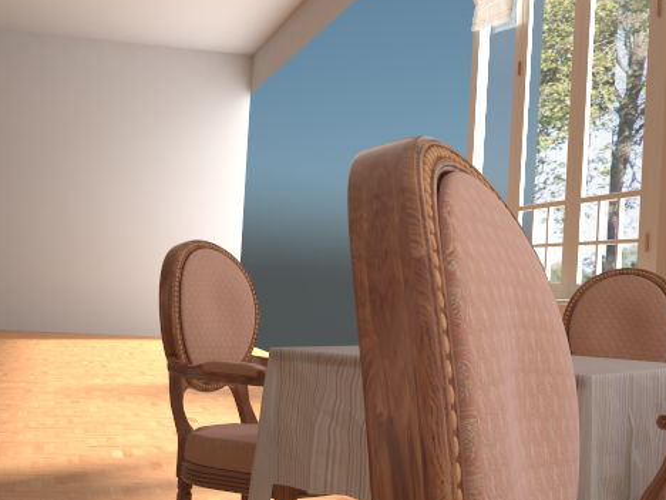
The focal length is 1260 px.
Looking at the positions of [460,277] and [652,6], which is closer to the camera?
[460,277]

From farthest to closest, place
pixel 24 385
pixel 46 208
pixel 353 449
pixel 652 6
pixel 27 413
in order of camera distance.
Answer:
pixel 46 208 → pixel 24 385 → pixel 27 413 → pixel 652 6 → pixel 353 449

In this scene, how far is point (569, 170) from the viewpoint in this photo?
6140mm

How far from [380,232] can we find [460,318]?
0.07 metres

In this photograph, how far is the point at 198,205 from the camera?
57.9 ft

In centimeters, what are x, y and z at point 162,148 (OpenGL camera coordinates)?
(-233, 139, -1756)

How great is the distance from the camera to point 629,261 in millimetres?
5450

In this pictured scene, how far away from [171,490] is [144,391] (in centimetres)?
427

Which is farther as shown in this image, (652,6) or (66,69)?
(66,69)

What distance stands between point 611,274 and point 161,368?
8113 millimetres

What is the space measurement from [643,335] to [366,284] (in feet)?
10.2

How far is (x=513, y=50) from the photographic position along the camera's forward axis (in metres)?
7.08

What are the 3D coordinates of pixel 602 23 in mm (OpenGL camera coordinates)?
(1272, 1068, -5891)

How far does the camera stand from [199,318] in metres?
3.38

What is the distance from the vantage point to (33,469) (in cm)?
530

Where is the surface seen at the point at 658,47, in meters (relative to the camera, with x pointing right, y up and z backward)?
(1.38, 0.86, -5.29)

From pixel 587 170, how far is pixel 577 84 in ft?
1.50

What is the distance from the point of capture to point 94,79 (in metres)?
17.4

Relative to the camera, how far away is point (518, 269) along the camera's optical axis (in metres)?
0.88

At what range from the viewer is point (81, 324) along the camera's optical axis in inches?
680

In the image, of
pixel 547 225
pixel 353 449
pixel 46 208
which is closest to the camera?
pixel 353 449

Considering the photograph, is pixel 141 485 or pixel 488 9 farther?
pixel 488 9

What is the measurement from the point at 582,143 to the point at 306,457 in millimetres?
3584
